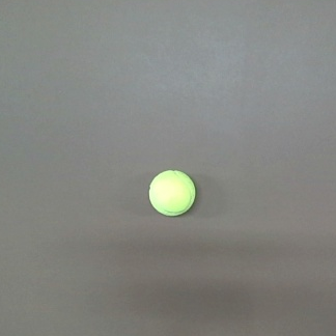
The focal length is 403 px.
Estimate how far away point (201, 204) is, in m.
0.62
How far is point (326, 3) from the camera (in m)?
0.57
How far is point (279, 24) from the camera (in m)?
0.57
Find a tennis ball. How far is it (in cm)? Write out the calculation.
Pixel: (171, 194)
Endpoints: (149, 193), (196, 193)
Size in pixels = 196 - 149 = 47 px
Real size ~ 6.8 cm
Depth = focal length * real size / size in pixels = 403 * 6.8 / 47 = 58.3 cm
